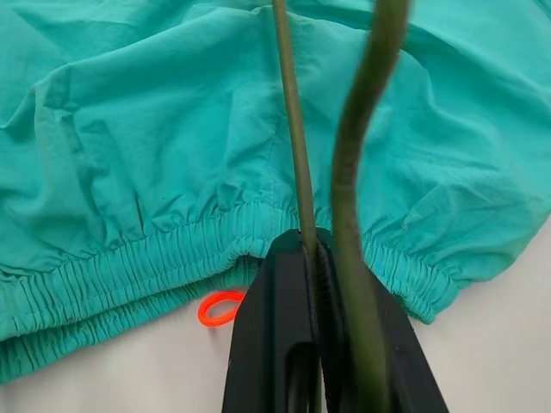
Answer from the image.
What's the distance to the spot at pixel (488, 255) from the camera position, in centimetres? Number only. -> 12.1
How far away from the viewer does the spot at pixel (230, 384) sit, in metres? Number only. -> 0.058
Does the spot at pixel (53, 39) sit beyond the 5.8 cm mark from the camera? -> yes
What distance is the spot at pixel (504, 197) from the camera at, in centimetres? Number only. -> 11.9
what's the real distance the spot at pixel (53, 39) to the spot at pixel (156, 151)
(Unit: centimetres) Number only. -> 6.9
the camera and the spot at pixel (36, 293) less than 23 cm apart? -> yes
